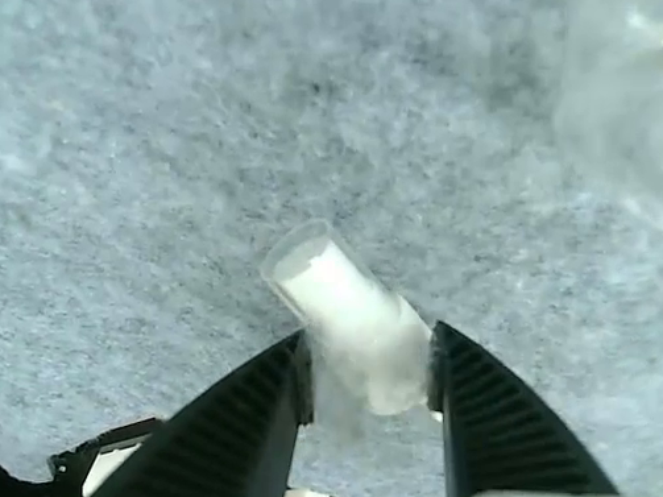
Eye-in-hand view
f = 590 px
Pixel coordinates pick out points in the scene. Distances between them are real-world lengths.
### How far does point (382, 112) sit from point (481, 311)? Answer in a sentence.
The direct distance between point (481, 311) and point (382, 112) works out to 5.4 centimeters.

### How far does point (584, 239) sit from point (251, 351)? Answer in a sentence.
The direct distance between point (251, 351) and point (584, 239) works out to 9.1 centimeters.

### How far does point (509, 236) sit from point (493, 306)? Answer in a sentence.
The direct distance between point (493, 306) and point (509, 236) works out to 2.1 centimeters.

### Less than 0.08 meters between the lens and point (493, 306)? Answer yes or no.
No.

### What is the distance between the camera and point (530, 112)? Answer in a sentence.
Looking through the camera, point (530, 112) is about 9.5 centimeters away.

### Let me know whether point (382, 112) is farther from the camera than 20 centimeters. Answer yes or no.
No.

